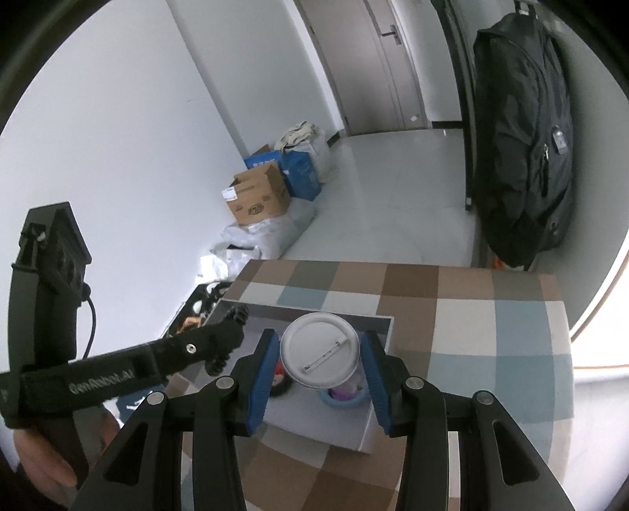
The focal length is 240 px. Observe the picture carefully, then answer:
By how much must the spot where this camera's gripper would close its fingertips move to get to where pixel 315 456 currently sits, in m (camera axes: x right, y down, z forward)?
(-0.005, 0.116, 0.032)

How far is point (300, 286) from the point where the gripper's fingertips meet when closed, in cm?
18.8

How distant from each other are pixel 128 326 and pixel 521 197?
126.3 cm

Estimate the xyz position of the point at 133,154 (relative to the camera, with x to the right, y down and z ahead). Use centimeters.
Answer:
(-77.2, -49.0, 68.0)

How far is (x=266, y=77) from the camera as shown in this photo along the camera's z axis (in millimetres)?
1254

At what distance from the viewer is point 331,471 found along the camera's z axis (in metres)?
0.15

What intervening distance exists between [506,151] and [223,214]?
1.20 meters

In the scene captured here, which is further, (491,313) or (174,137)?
(174,137)

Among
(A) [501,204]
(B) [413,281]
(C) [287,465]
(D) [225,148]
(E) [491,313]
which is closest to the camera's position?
(C) [287,465]

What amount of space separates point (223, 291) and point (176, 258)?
28.8 cm

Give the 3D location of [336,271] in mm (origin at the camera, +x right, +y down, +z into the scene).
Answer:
(20, -2, 311)

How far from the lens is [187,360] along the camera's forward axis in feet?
0.36

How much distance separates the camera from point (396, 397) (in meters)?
0.07

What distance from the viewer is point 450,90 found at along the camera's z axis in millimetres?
1456

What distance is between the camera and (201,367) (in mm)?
217

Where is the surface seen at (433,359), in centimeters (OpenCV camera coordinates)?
(10.1, 7.6, 19.1)

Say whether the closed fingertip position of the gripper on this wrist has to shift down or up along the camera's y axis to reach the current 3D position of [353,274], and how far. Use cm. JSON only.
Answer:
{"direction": "up", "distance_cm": 3.5}

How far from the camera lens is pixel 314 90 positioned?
1.77 meters

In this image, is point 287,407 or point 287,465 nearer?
point 287,465

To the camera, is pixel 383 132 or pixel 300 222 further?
pixel 383 132

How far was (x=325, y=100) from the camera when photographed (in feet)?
6.43

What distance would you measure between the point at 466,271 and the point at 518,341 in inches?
4.07

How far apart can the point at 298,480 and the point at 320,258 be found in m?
0.90

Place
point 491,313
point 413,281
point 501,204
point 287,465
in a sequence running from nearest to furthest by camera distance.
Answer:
1. point 287,465
2. point 491,313
3. point 413,281
4. point 501,204

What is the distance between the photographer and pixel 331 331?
12.7 centimetres

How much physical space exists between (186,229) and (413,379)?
114.0cm

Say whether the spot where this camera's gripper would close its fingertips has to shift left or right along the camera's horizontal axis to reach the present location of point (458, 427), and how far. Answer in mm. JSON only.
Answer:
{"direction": "right", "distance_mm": 46}
